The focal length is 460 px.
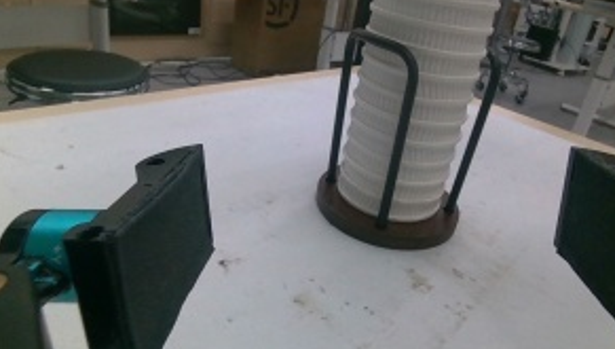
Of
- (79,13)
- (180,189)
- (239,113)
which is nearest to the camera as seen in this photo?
(180,189)

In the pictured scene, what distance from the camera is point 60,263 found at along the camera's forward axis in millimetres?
78

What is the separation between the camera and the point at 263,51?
2.621m

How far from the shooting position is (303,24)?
267.5 centimetres

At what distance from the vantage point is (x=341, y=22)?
240.9 cm

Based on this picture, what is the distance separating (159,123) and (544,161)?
0.401 meters

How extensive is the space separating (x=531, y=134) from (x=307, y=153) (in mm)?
328

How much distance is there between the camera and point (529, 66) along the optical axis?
4.145 meters

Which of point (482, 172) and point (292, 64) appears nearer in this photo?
point (482, 172)

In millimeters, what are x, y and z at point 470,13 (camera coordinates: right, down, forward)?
(91, -90, 248)

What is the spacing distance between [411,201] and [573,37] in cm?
462.9

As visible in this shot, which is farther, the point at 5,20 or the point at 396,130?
the point at 5,20

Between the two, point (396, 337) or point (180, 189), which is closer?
point (180, 189)

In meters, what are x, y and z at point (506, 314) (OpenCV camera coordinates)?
(0.114, 0.080, 0.256)

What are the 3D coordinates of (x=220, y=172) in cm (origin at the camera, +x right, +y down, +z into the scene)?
(-6.6, -0.2, 36.1)

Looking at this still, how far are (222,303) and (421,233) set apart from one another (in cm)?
13.7

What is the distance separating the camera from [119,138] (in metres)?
0.389

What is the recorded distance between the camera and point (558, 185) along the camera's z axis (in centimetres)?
43.6

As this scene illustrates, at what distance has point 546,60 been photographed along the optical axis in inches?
162.18

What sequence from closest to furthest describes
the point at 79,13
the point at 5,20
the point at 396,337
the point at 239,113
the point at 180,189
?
1. the point at 180,189
2. the point at 396,337
3. the point at 239,113
4. the point at 5,20
5. the point at 79,13

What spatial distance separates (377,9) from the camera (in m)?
0.270

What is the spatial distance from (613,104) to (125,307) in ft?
10.871

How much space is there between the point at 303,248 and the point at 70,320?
0.128 m
